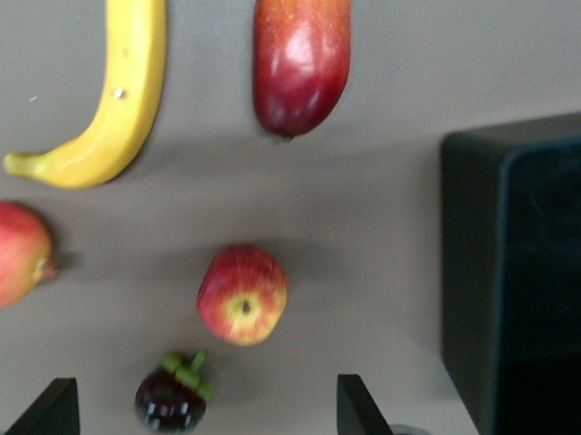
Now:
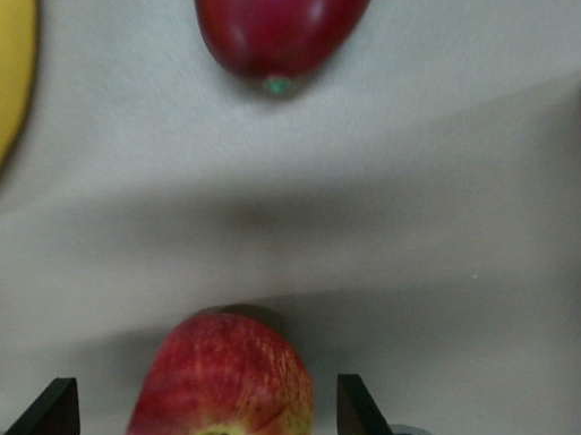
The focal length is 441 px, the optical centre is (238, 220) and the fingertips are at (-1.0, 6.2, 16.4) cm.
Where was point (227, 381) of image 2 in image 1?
[251, 276]
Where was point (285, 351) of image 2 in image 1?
[277, 266]
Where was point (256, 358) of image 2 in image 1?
[264, 267]
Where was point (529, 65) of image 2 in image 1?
[414, 130]
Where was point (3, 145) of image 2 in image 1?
[138, 148]
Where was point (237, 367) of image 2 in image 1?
[255, 270]
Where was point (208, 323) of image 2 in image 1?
[240, 250]
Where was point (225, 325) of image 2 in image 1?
[249, 251]
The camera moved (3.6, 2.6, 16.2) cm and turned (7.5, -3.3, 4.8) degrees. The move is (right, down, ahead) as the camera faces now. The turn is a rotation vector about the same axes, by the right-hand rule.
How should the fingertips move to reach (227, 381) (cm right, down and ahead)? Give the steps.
In image 1: (251, 276)
Lens distortion: small
Without the rotation = (251, 276) rotated by (-7.5, 3.3, -4.8) degrees = (284, 334)
Parallax in x = 284 - 227 = 57 px
Pixels from centre = 284 - 238 = 46 px
Depth = (focal length · move right - pixels from centre · move ahead) / parallax = (441 · 3.6 - 46 · 16.2) / 57 = (1587.6 - 745.2) / 57 = 842.4 / 57 = 14.8 cm
Right of the camera = (x - centre x) · depth / focal length = (227 - 238) · 14.8 / 441 = -0.4 cm
Down from the camera = (y - centre y) · depth / focal length = (381 - 220) · 14.8 / 441 = 5.4 cm
From the fingertips = (right, down, depth) - fingertips = (-0.4, 5.4, 14.8) - (-1.0, 6.2, 16.4) = (0.6, -0.8, -1.6) cm
Between the fingers? yes
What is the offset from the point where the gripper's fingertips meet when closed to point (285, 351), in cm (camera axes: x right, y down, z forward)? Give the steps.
In image 1: (277, 266)
Lens distortion: small
Without the rotation = (277, 266) rotated by (-7.5, 3.3, -4.8) degrees = (310, 321)
Parallax in y = 321 - 351 = -30 px
Pixels from centre = 321 - 220 = 101 px
Depth = (focal length · move down - pixels from centre · move ahead) / parallax = (441 · 2.6 - 101 · 16.2) / (-30) = (1146.6 - 1636.2) / (-30) = -489.6 / (-30) = 16.3 cm
Right of the camera = (x - centre x) · depth / focal length = (285 - 238) · 16.3 / 441 = 1.7 cm
Down from the camera = (y - centre y) · depth / focal length = (351 - 220) · 16.3 / 441 = 4.8 cm
From the fingertips = (right, down, depth) - fingertips = (1.7, 4.8, 16.3) - (-1.0, 6.2, 16.4) = (2.7, -1.4, -0.1) cm
Between the fingers? maybe
